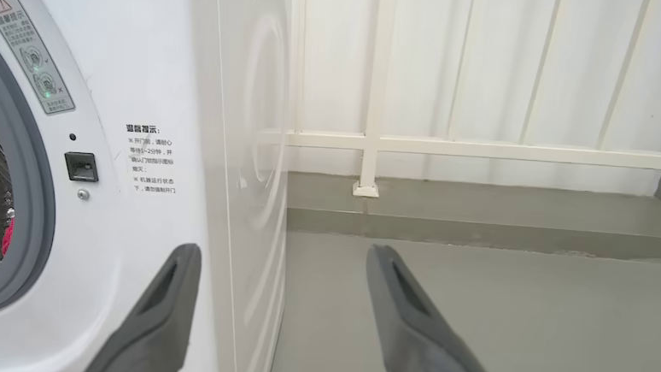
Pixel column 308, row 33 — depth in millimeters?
1123 mm
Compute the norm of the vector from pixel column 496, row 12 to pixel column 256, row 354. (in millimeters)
1005 mm
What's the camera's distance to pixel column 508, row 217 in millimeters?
1145 mm
